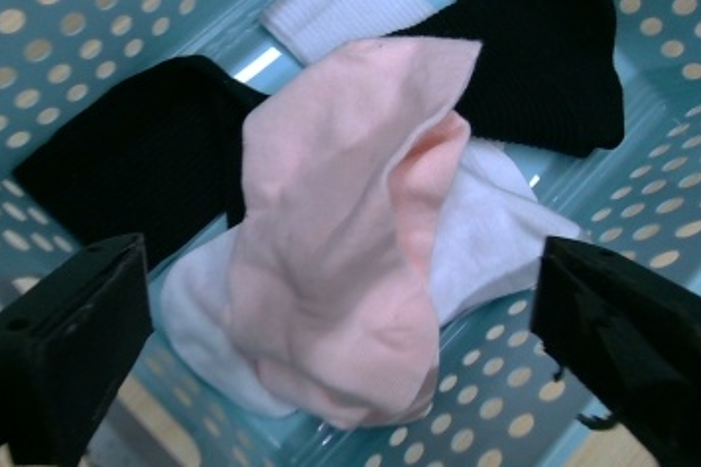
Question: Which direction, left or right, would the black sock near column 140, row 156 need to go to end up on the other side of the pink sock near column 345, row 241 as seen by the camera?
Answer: Right.

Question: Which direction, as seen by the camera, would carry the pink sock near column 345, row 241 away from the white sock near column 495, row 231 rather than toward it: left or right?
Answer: Left.

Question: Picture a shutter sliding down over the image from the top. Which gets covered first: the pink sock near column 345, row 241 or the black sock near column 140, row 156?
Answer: The black sock.

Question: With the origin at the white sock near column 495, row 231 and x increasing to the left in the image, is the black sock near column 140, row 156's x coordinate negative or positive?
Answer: Positive.

